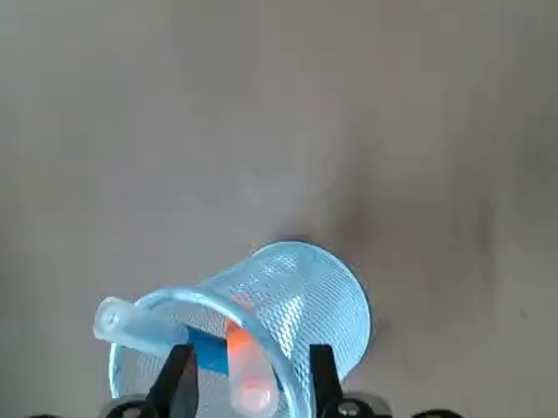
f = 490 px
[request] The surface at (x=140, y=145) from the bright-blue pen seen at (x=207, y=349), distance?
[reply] Roughly 151 mm.
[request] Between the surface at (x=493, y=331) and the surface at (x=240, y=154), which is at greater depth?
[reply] The surface at (x=240, y=154).
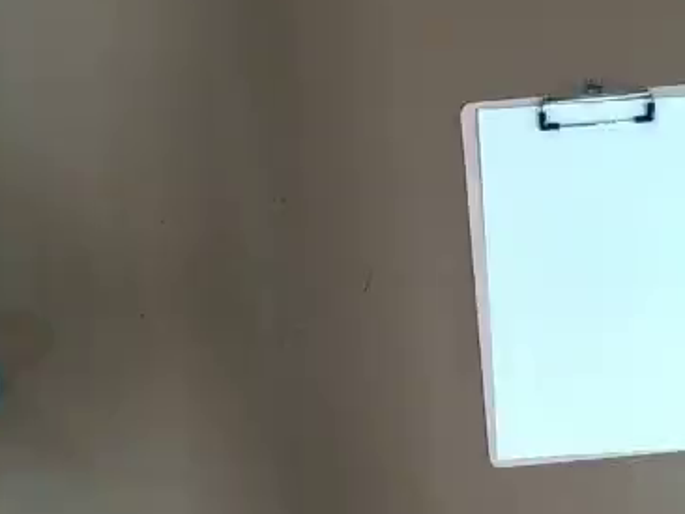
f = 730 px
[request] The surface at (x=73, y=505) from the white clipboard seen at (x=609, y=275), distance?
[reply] Roughly 503 mm.
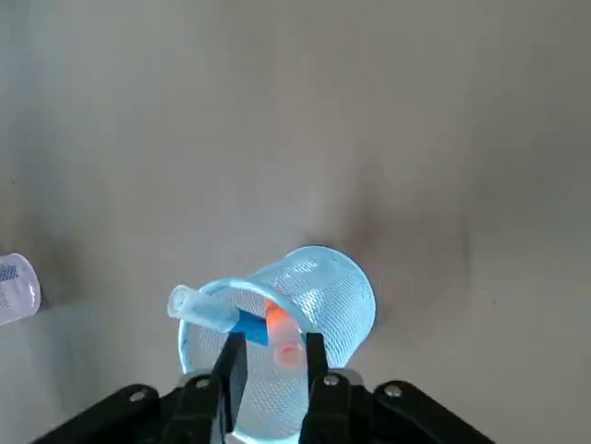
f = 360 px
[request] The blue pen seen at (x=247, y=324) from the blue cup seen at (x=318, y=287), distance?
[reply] Roughly 43 mm.
